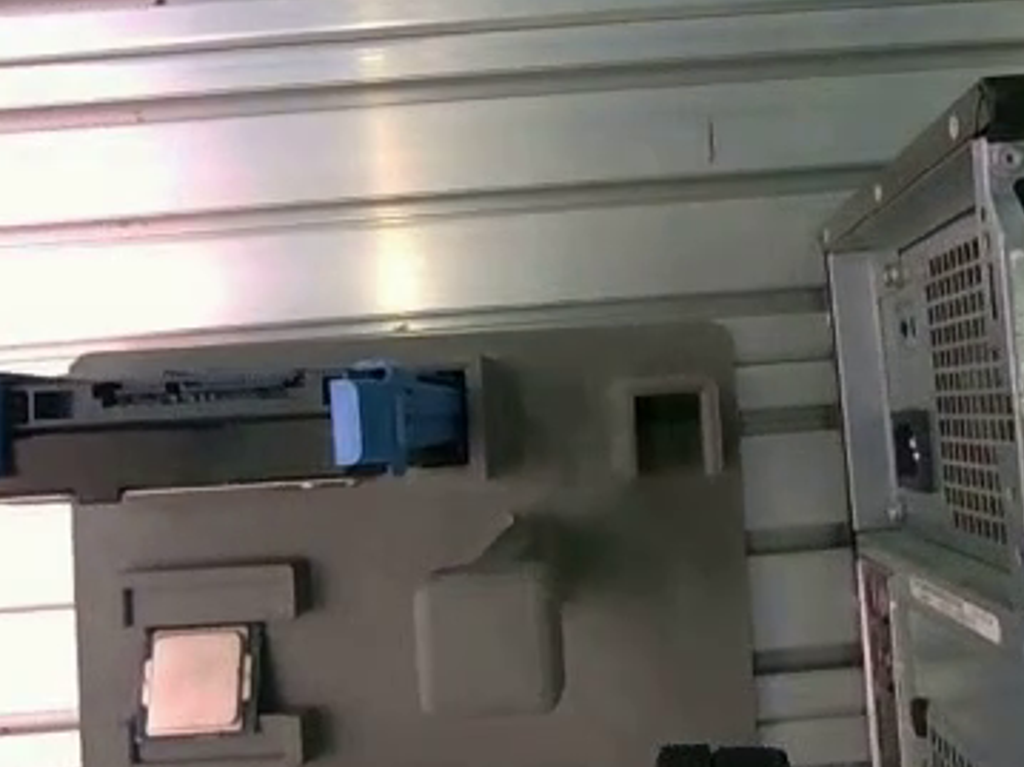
Operator: What width must the gripper clear to close on the small silver chip?
(a) 6.8 cm
(b) 3.3 cm
Robot: b
